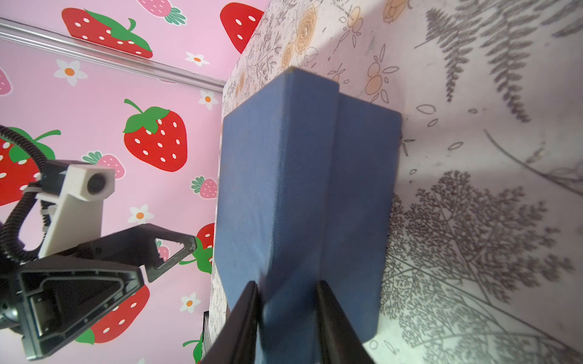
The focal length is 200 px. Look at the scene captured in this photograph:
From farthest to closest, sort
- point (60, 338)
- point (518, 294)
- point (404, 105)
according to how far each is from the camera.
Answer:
point (60, 338), point (404, 105), point (518, 294)

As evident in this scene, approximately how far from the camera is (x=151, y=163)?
61.9 cm

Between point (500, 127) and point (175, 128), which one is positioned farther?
point (175, 128)

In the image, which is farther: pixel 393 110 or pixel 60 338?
pixel 60 338

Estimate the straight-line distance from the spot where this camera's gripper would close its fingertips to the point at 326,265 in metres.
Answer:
0.022

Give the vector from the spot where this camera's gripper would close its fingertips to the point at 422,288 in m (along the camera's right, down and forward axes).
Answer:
(0.068, 0.002, 0.008)

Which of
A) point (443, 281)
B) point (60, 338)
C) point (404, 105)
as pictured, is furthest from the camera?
point (60, 338)

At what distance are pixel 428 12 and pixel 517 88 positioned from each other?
0.197 ft

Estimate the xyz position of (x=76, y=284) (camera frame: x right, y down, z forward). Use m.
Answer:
(-0.177, 0.084, 0.170)

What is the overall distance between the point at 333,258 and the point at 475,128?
8.2 cm

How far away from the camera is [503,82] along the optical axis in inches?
3.17

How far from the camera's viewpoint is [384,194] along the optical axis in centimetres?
11.4

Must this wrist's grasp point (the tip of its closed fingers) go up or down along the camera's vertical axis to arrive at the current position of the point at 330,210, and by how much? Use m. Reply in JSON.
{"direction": "up", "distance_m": 0.036}

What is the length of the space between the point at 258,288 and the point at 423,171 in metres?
0.097

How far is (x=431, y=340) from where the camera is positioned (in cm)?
9.7

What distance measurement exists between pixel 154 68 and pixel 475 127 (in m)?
0.750

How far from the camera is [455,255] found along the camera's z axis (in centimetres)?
9.1

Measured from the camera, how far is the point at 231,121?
166 mm

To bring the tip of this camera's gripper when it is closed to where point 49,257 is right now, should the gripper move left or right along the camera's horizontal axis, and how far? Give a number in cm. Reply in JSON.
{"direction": "left", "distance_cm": 18.4}

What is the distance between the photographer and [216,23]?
433 mm

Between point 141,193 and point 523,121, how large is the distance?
29.57 inches

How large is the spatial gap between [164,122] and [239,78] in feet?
1.061

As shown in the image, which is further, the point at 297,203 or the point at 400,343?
the point at 400,343

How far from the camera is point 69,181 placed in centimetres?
18.9

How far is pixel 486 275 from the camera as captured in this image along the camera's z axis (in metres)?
0.081

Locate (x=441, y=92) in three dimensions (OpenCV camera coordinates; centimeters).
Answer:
(7.5, -3.9, 10.0)

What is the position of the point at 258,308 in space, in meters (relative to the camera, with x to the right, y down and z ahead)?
(-0.013, 0.051, 0.085)
